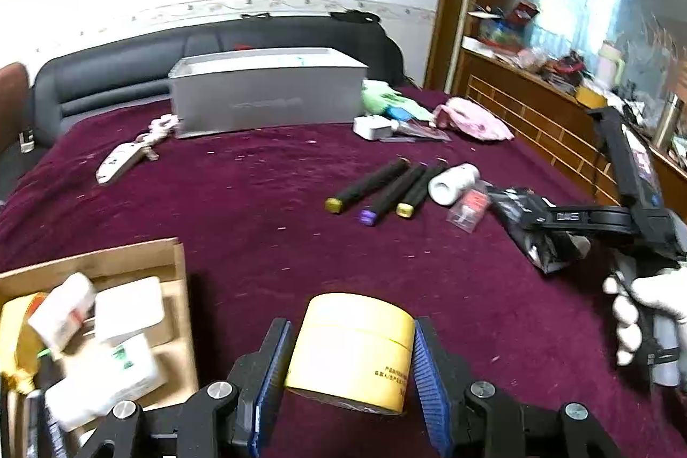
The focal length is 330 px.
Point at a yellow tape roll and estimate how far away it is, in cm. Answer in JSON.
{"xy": [352, 354], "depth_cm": 9.2}
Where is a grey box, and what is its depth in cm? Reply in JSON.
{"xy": [267, 96], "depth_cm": 42.0}
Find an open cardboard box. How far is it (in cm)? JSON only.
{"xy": [181, 268], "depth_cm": 20.3}
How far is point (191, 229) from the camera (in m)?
0.284
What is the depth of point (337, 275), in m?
0.264
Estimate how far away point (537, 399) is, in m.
0.189
